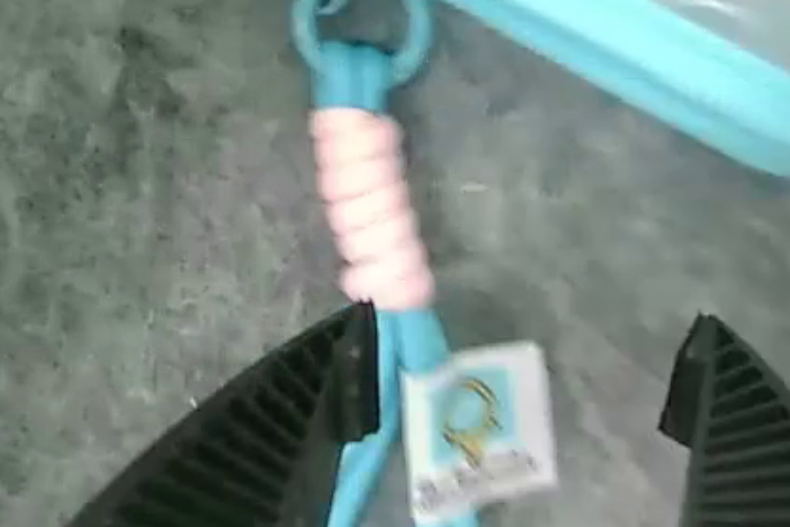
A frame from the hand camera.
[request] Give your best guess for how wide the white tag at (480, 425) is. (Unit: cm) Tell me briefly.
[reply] Somewhere near 2.8 centimeters.
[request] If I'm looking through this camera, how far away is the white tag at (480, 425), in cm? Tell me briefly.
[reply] Looks like 16.3 centimeters.
